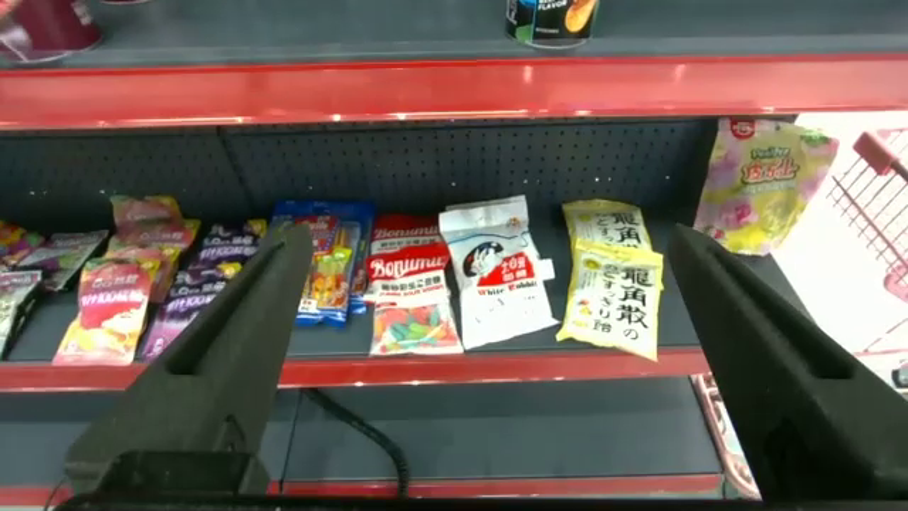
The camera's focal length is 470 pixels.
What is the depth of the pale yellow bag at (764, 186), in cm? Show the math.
Actual size ≈ 15.3 cm
Edges: (707, 173), (810, 198)
Size in the image = √((810 − 707)² + (198 − 173)²) = 106 px
Depth = focal length × actual size / size in the image = 470 × 15.3 / 106 = 67.8 cm
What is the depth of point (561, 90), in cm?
33.2
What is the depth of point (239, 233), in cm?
78.3
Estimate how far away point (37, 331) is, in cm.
68.8
